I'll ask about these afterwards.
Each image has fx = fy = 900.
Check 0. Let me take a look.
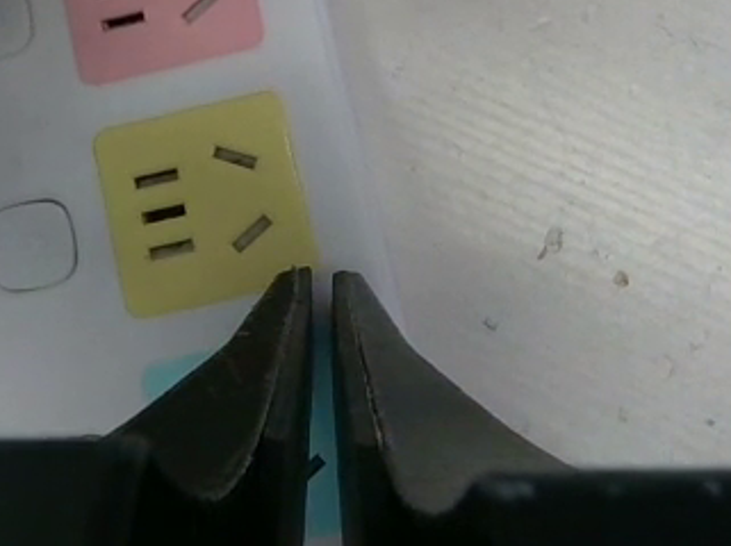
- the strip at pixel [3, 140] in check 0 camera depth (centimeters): 16
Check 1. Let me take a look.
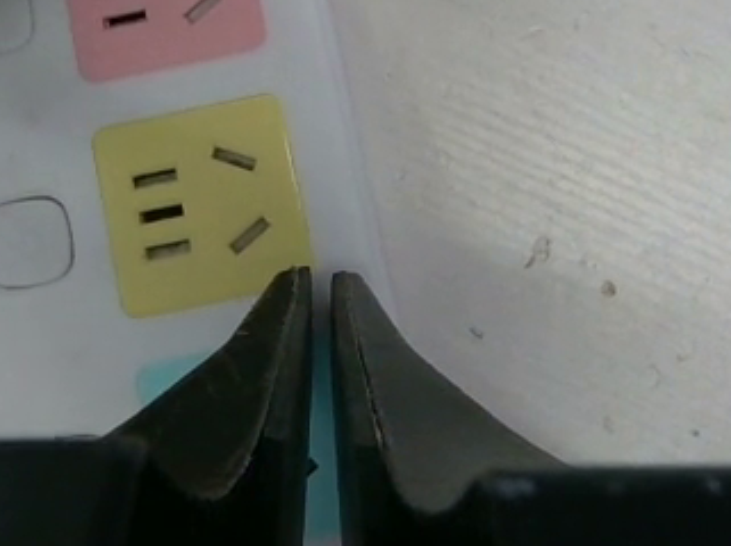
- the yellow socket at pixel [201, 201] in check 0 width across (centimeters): 3
